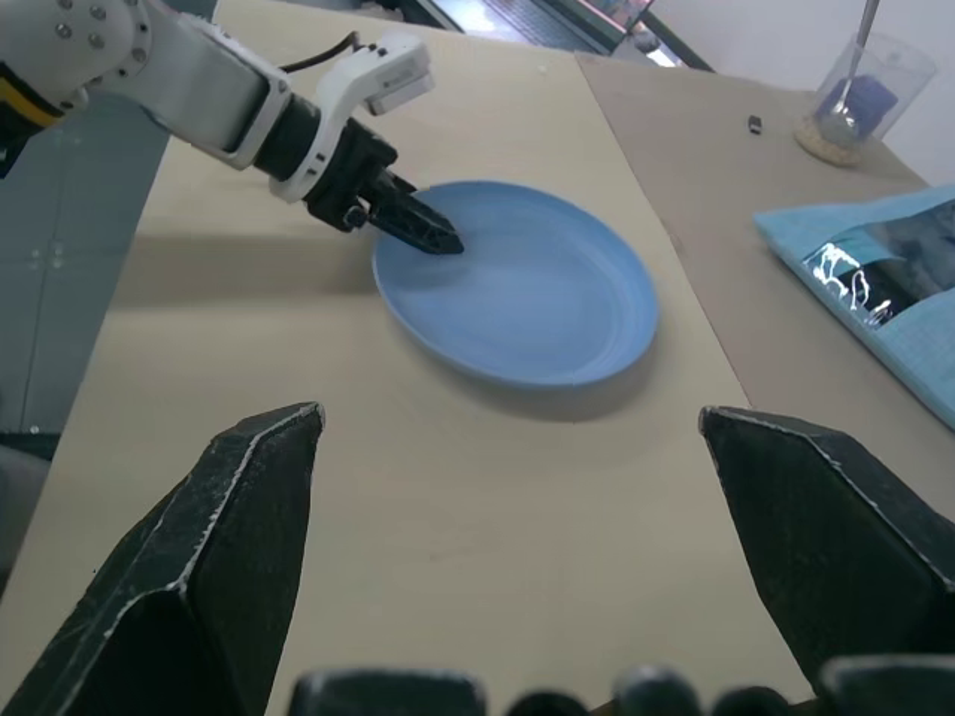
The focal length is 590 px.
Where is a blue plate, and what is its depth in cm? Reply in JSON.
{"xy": [524, 291], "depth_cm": 40.2}
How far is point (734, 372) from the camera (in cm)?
40.4
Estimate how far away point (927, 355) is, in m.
0.401
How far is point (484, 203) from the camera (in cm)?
43.0
